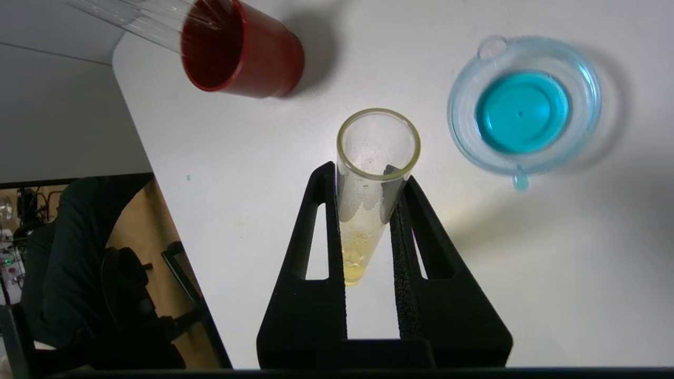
### If you measured straight from the container near (587, 89) to the dark red cup near (253, 48) with a ruler, what would you get? In inches, please. Roughly is fine. Return JSON.
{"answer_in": 10}

### Would you say the container is wider than 2.1 inches? Return JSON.
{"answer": true}

